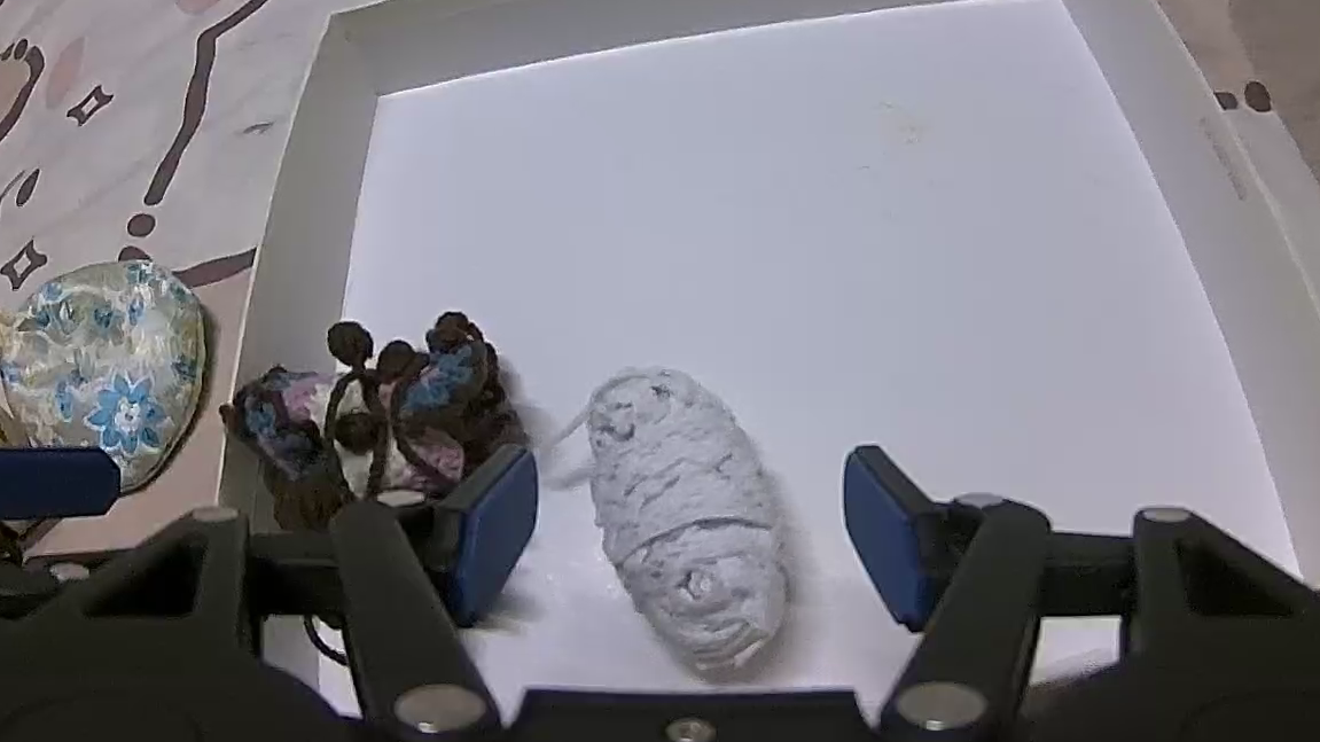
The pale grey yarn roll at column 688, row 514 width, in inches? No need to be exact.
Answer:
2 inches
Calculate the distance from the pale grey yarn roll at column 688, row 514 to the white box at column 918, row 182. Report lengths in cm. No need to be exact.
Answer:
15 centimetres or so.
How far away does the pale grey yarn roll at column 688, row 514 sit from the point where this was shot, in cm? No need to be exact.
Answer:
Maybe 20 centimetres.
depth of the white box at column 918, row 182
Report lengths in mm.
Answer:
About 298 millimetres.
